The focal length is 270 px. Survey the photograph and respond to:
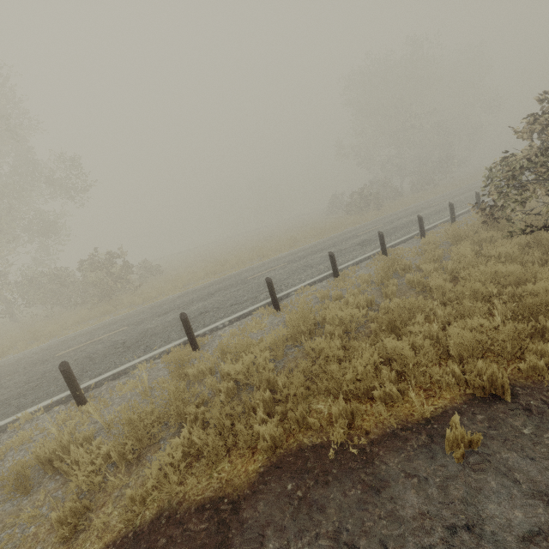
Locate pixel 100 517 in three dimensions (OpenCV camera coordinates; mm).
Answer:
(-2149, 3009, 3396)

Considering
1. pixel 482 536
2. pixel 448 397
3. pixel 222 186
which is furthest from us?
pixel 222 186

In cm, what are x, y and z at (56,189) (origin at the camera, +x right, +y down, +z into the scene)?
(-1609, -629, 2023)

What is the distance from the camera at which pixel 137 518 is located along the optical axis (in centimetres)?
331

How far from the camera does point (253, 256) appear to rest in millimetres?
19812

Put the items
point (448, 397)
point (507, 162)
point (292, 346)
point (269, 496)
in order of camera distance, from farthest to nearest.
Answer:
point (507, 162) → point (292, 346) → point (448, 397) → point (269, 496)

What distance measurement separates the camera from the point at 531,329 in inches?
170

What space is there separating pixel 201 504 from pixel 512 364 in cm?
464

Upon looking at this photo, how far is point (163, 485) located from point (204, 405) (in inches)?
57.0

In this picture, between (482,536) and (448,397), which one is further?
(448,397)

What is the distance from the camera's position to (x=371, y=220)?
22.9 m

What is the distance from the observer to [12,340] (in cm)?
1417

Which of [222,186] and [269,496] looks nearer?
[269,496]

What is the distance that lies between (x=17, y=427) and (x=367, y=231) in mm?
16141

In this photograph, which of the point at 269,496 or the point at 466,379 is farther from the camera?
the point at 466,379

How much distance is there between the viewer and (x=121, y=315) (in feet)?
43.2

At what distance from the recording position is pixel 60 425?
540 centimetres

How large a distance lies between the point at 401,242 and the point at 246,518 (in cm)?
1151

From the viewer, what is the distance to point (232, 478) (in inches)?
137

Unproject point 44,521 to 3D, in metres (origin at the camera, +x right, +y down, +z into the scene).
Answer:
(-2.90, 3.12, 3.46)
